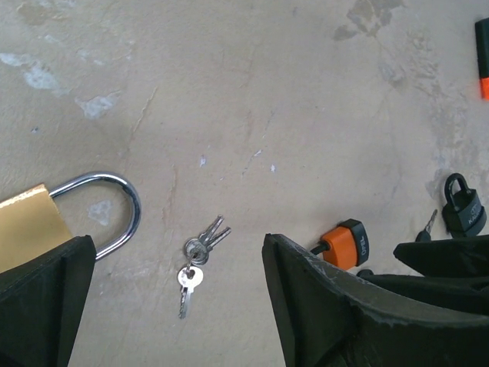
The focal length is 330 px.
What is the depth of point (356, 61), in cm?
32.7
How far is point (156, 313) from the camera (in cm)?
25.2
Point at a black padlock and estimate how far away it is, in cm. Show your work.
Position in the image: (464, 215)
Edge pixels: (442, 211), (479, 199)
Size in the image = √((479 - 442)² + (211 - 199)²) = 39 px
Real size ≈ 4.8 cm
Depth = focal length × real size / size in the image = 330 × 4.8 / 39 = 40.6 cm
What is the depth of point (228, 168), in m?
0.268
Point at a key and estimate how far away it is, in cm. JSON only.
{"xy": [191, 276], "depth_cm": 25.8}
